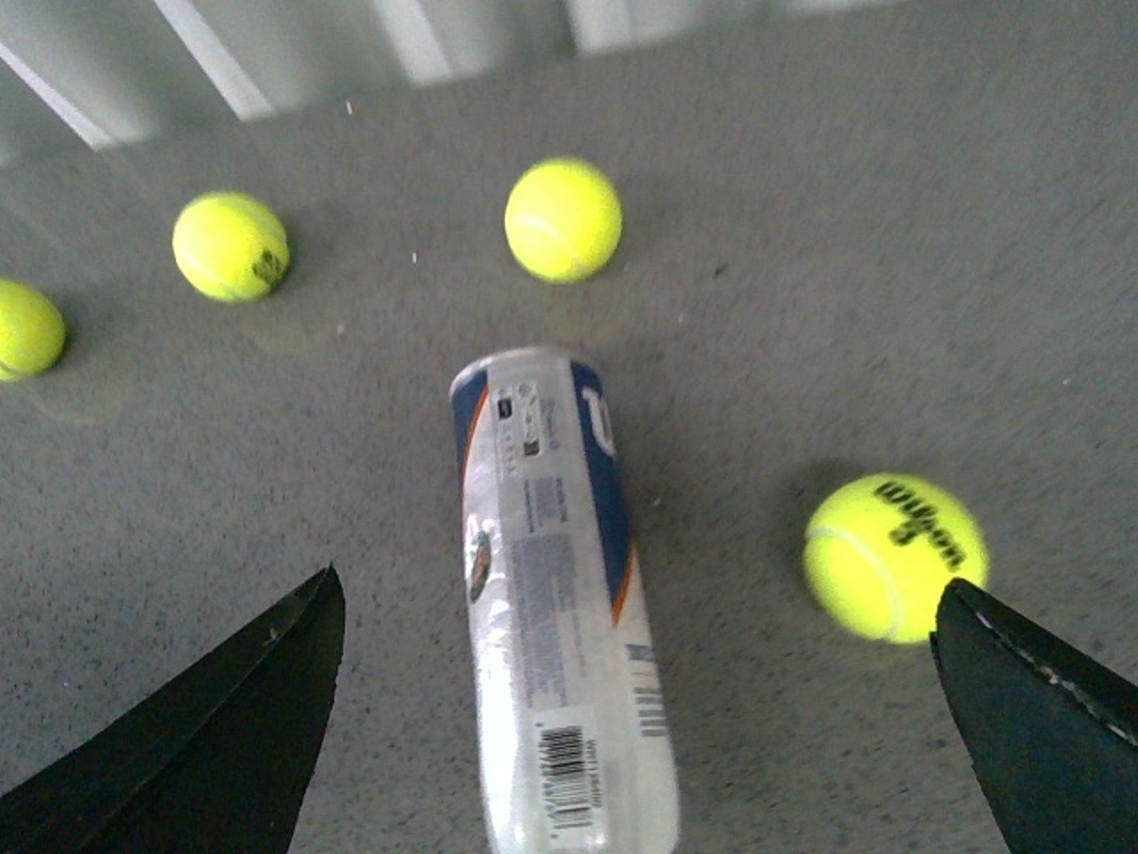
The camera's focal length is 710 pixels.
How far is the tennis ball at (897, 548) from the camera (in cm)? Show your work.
True span ≈ 6.6 cm
Edges: (829, 613), (952, 497)
Apparent span = √((952 − 829)² + (613 − 497)²) = 169 px
Distance = focal length × true span ÷ apparent span = 710 × 6.6 ÷ 169 = 27.7 cm
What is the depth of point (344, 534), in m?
0.39
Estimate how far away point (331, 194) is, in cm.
52.2
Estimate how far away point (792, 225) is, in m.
0.42
